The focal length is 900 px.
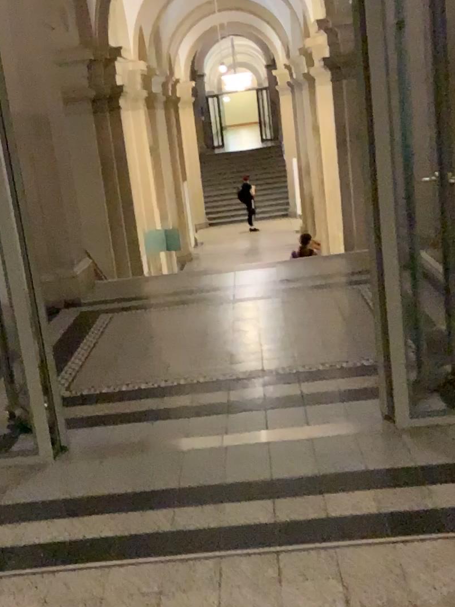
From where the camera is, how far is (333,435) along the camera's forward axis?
4.21 meters

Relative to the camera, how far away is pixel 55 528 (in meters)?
3.57

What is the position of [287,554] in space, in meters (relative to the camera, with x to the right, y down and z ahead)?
(0.21, 0.89, 3.16)

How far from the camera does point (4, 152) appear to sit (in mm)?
4026

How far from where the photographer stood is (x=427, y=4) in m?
4.22

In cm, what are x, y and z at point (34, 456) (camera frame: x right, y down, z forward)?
(-96, 76, 438)

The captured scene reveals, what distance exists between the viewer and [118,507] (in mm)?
3712

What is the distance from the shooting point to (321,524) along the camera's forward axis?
132 inches

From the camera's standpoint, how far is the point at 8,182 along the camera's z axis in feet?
13.3

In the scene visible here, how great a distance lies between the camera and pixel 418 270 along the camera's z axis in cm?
446

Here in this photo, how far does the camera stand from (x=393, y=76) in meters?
4.21

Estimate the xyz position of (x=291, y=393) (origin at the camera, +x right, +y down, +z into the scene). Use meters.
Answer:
(0.35, 0.49, 4.86)
